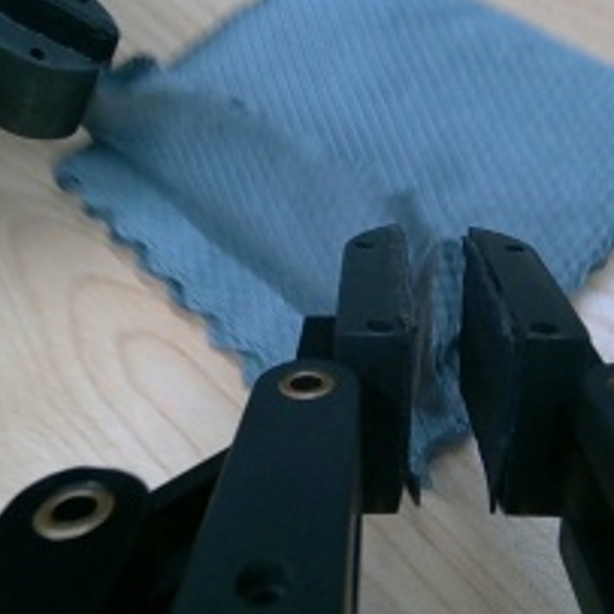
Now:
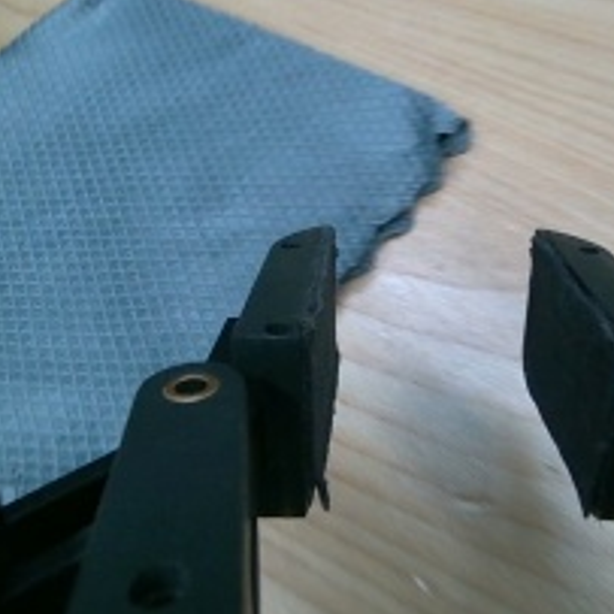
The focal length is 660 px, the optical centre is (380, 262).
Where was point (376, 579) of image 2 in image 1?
out of view
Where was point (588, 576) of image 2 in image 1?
out of view
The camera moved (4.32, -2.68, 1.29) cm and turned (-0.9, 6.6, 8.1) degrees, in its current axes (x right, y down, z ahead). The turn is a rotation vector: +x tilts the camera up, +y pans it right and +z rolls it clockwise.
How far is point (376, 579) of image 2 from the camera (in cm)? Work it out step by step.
Match in image 1: out of view, so can't triangulate
Depth by eye: about 11.1 cm
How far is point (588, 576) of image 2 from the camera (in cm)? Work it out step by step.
Match in image 1: out of view, so can't triangulate
Depth by eye: about 10.8 cm
